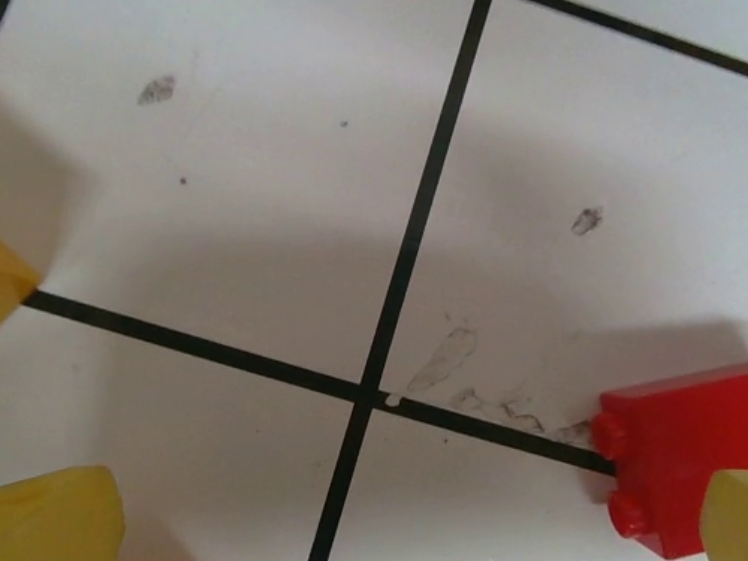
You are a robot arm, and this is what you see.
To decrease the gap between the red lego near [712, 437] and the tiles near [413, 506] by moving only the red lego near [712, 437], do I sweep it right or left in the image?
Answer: left
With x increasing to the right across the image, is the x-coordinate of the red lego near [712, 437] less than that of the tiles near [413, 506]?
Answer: no
